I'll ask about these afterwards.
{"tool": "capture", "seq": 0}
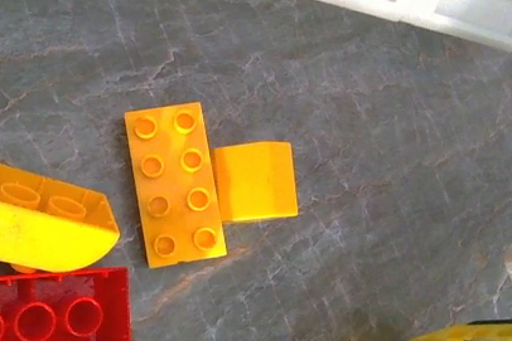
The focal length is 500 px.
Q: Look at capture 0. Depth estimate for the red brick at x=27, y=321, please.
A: About 16.1 centimeters.
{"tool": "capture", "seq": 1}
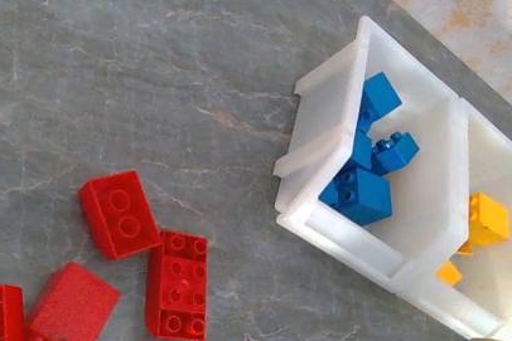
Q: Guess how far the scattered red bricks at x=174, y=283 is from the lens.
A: About 29.2 centimeters.
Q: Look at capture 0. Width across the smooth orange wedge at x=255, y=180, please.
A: About 3.2 centimeters.
